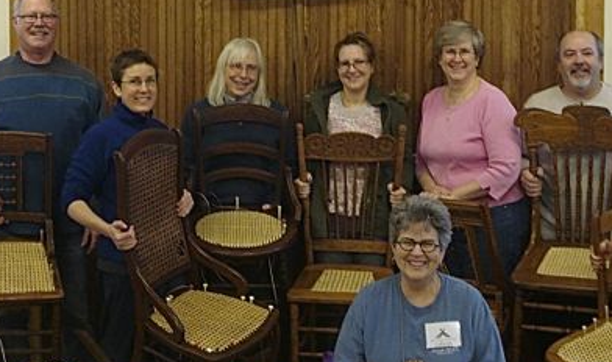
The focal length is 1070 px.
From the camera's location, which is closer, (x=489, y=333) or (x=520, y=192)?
(x=489, y=333)

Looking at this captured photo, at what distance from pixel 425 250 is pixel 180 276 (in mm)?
1376

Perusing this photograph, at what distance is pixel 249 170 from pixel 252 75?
37 centimetres

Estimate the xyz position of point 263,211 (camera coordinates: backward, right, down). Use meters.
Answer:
(-4.14, -0.17, 0.12)

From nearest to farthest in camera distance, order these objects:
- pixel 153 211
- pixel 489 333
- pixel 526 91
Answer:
pixel 489 333
pixel 153 211
pixel 526 91

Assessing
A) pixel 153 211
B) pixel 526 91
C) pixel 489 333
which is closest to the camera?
pixel 489 333

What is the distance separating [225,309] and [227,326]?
14cm

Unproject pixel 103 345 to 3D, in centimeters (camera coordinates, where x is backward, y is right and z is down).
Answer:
(-402, -76, 62)

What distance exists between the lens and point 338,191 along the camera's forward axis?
4.14 metres

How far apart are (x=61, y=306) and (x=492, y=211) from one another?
5.52 ft

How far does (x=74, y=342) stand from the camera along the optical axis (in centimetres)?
424

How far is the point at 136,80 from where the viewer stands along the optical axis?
373cm

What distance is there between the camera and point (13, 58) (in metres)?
4.13

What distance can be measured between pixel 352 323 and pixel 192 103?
182 centimetres

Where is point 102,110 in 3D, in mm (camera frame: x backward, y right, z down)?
(-4216, -801, -279)

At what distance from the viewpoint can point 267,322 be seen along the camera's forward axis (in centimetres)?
361

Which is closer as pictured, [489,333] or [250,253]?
[489,333]

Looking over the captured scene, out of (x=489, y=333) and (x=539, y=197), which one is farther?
(x=539, y=197)

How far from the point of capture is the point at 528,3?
170 inches

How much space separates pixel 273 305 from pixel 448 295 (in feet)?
4.86

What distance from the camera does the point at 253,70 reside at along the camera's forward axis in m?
4.17

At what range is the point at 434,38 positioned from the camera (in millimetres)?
4209

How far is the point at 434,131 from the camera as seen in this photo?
4095 mm
